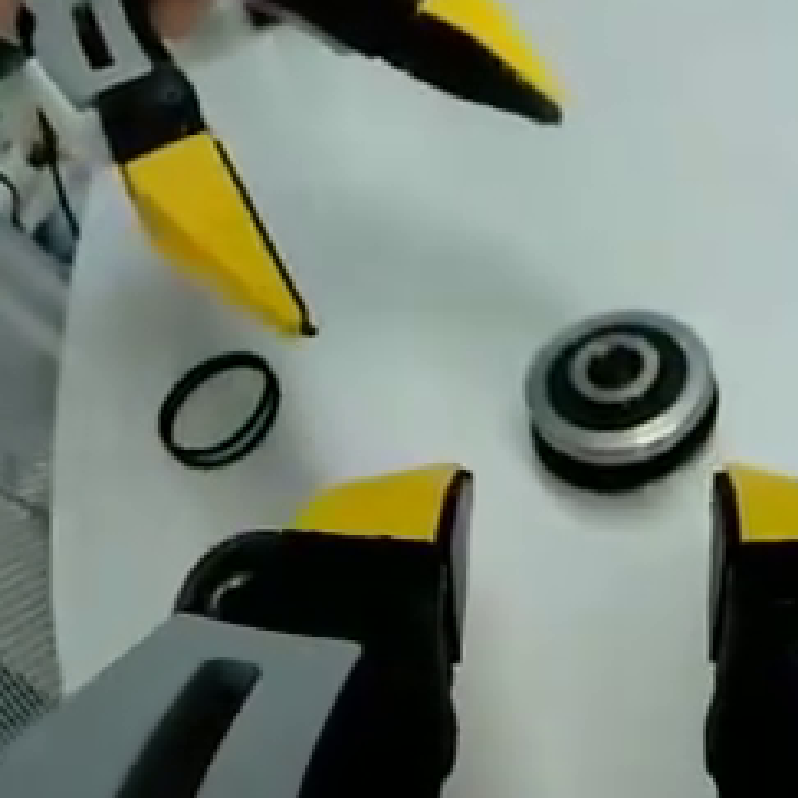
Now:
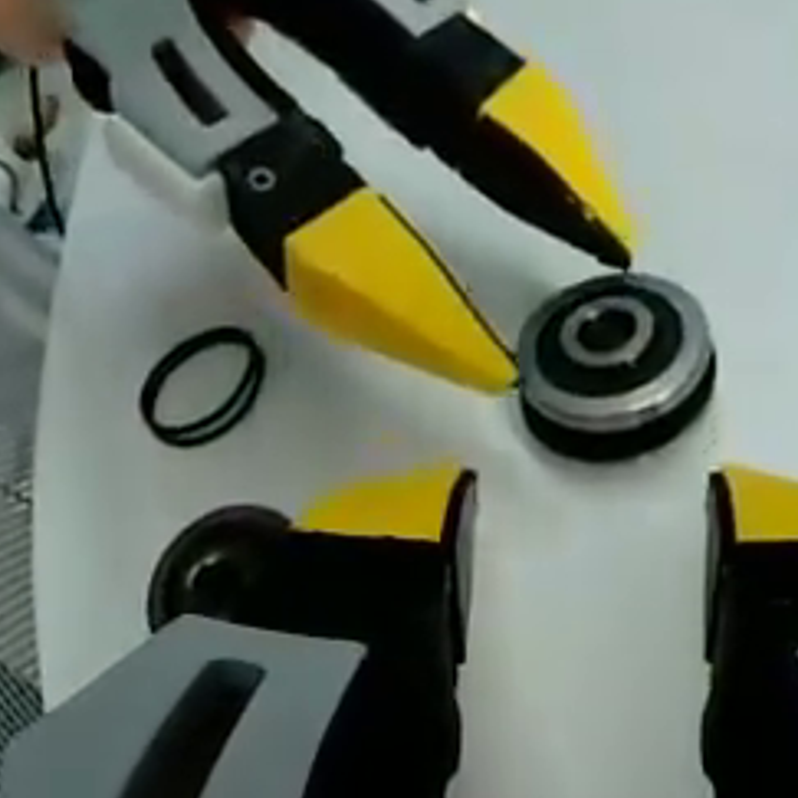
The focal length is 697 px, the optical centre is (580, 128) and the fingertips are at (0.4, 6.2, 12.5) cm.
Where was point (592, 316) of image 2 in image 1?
[601, 353]
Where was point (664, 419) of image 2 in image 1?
[670, 452]
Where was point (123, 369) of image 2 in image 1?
[137, 387]
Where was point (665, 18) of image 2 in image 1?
[671, 41]
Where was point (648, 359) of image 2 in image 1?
[654, 395]
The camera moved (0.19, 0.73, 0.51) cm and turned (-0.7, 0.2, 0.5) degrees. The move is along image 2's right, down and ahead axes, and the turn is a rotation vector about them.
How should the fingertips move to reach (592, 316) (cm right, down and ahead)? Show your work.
Same point in image 1: (601, 353)
Lens distortion: too large to triangulate
Depth ~ 14.6 cm
Right of the camera = (x - centre x) * depth / focal length = (592 - 580) * 14.6 / 697 = 0.3 cm
Down from the camera = (y - centre y) * depth / focal length = (316 - 128) * 14.6 / 697 = 3.9 cm
Offset = (right, down, depth) - fingertips = (0.3, 3.9, 14.6) - (0.4, 6.2, 12.5) = (-0.1, -2.3, 2.1) cm
Would the fingertips close on that exact spot? no
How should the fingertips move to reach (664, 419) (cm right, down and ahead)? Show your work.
Same point in image 1: (670, 452)
Lens distortion: too large to triangulate
Depth ~ 12.7 cm
Right of the camera ~ 1.6 cm
Down from the camera ~ 5.7 cm
Offset = (right, down, depth) - fingertips = (1.6, 5.7, 12.7) - (0.4, 6.2, 12.5) = (1.2, -0.5, 0.2) cm
Would the fingertips close on that exact spot? yes
